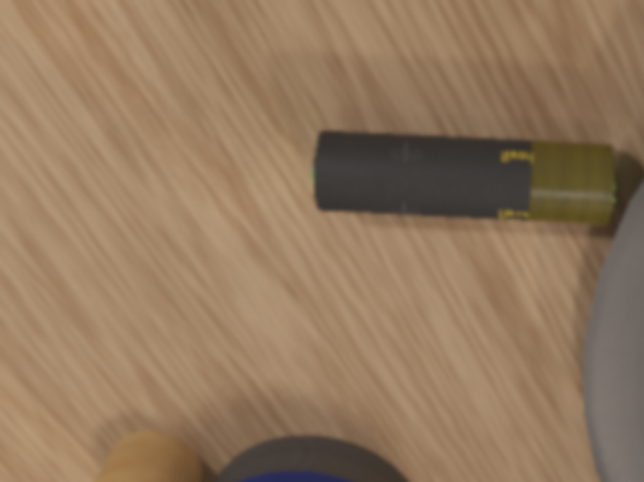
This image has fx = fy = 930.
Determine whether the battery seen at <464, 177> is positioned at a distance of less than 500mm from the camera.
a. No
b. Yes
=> b
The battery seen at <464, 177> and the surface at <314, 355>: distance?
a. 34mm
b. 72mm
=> b
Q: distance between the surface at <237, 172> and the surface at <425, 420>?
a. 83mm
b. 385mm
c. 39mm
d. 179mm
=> a
